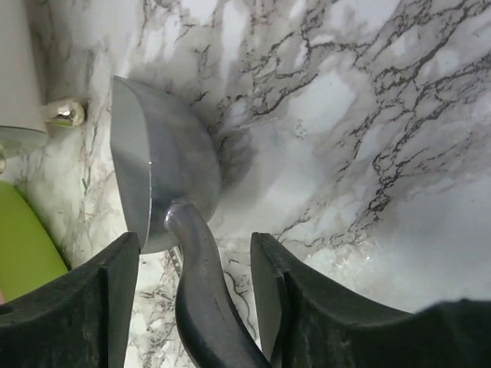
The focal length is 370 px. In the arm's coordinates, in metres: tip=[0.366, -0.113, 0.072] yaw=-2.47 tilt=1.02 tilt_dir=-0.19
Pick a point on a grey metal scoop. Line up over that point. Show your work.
Grey metal scoop: at (167, 169)
Spot straight below the gripper: (279, 215)
Gap right in the image ≈ -0.022 m
Gap up in the image ≈ 0.027 m
Image right, in the arm's axes = (cos(yaw), sin(yaw)) = (cos(-2.47), sin(-2.47)) = (-0.783, -0.622)
Image up, in the arm's axes = (-sin(yaw), cos(yaw)) = (0.622, -0.783)
Move = gap right * image right + gap up * image up = -0.022 * (-0.783, -0.622) + 0.027 * (0.622, -0.783) = (0.034, -0.007) m
Goal = tip + move = (0.366, -0.113) + (0.034, -0.007) = (0.400, -0.120) m
Length of the move = sqrt(0.034^2 + (-0.007)^2) = 0.035 m
Lined up already (within 0.02 m)? 0.035 >= 0.02, so no
